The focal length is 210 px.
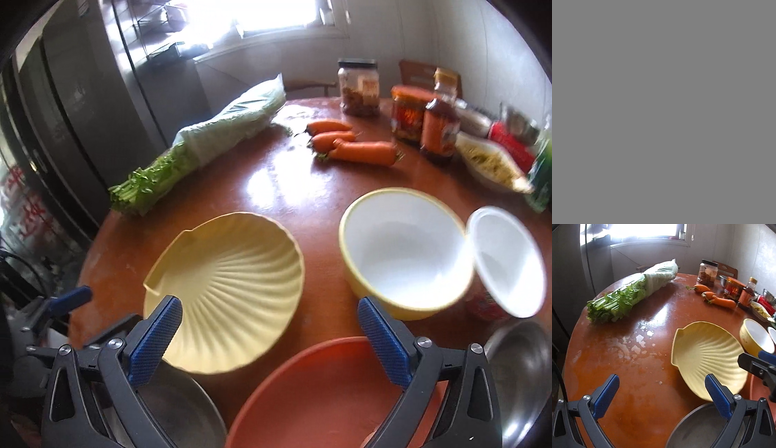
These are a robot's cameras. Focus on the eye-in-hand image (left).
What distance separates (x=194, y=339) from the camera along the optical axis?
151mm

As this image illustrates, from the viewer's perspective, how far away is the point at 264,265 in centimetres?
18.6

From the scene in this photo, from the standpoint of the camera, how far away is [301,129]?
0.391 m

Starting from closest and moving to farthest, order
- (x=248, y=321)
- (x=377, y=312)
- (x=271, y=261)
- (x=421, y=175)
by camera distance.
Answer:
(x=377, y=312), (x=248, y=321), (x=271, y=261), (x=421, y=175)

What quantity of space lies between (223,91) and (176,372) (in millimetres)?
1392

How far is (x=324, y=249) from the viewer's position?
196mm

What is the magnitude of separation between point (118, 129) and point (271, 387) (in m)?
0.983

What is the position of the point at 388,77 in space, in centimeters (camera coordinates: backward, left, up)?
(-86.1, -69.8, 95.0)

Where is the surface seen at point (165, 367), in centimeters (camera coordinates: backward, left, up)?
(-13.1, 8.5, -10.6)

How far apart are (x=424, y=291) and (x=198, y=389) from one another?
0.193 m

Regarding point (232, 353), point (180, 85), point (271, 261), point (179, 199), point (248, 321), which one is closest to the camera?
point (232, 353)

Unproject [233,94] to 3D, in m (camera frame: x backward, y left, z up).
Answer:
(-1.091, 0.243, 0.872)

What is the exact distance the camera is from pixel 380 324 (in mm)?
82

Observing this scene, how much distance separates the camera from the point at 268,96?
1.254 feet

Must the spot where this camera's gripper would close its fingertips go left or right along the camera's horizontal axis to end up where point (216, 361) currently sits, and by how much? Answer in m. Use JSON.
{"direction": "left", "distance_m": 0.040}

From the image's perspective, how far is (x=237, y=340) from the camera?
0.142m

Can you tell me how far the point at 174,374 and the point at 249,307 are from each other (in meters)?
0.086

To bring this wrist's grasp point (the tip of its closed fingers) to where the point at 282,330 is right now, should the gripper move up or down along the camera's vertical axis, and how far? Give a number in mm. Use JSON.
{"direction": "down", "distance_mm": 24}

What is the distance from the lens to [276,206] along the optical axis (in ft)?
0.816

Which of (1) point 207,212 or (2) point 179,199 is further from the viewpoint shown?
(2) point 179,199

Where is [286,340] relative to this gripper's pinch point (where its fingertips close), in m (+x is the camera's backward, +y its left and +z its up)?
(-0.019, -0.009, -0.044)

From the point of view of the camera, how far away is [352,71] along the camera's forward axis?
336 mm

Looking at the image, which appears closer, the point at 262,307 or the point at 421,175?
the point at 262,307

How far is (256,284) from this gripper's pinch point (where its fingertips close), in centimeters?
5.3

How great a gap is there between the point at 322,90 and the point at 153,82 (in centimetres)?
89.8

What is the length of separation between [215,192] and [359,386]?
28.5 centimetres

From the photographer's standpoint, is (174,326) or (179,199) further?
(179,199)
